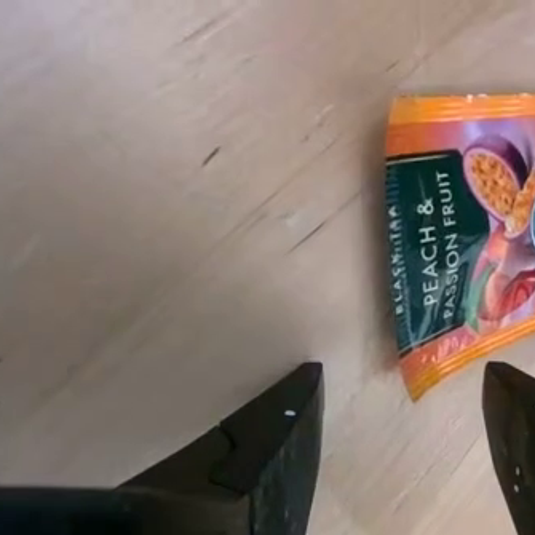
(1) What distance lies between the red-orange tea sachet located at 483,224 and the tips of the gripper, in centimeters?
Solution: 4.3 cm.
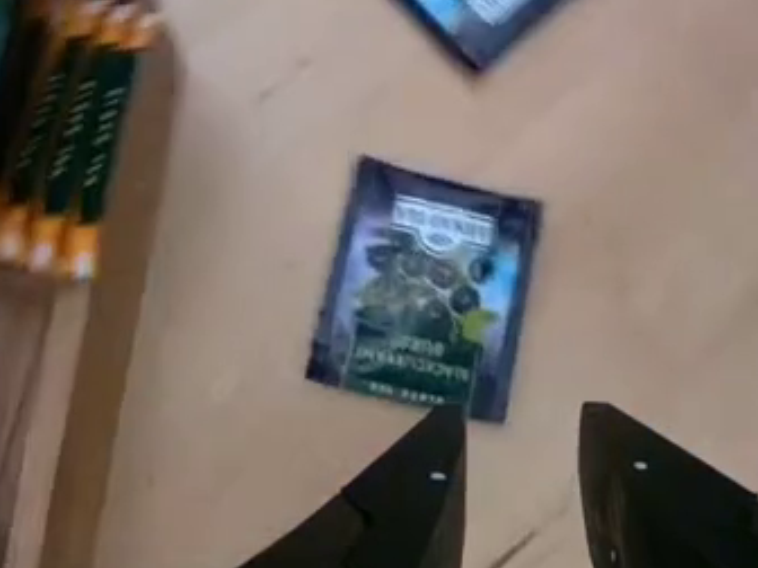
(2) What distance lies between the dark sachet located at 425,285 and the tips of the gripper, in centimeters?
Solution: 13.0 cm.
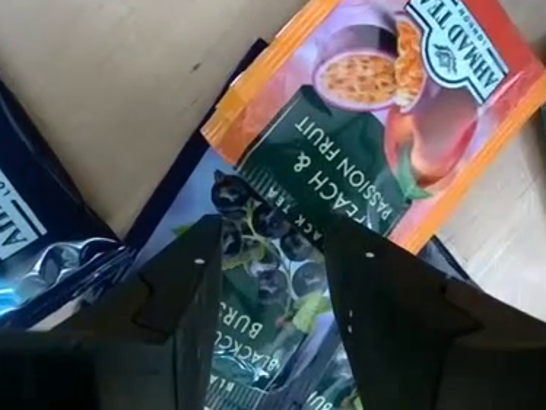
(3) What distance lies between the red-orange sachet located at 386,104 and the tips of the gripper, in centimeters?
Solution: 4.3 cm.
